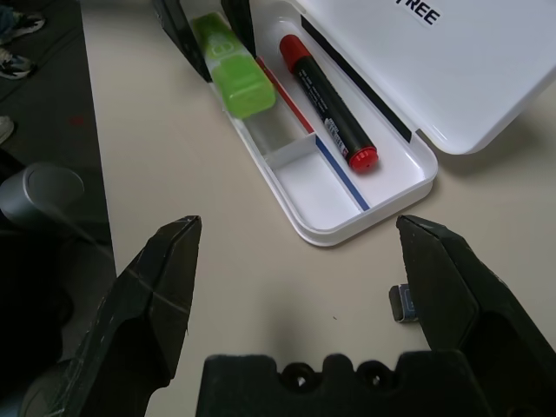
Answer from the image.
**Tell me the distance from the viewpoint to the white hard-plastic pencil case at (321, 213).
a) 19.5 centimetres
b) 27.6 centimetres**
a

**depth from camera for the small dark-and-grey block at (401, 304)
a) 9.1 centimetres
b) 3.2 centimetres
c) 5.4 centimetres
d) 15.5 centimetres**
d

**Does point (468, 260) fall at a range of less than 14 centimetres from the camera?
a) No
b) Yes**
b

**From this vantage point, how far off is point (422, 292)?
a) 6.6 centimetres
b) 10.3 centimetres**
b

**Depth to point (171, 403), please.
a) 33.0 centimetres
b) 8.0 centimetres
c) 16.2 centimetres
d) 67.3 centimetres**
c

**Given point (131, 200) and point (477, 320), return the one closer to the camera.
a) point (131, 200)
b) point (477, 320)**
b

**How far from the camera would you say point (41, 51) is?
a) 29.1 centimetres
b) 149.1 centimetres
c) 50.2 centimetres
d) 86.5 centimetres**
b

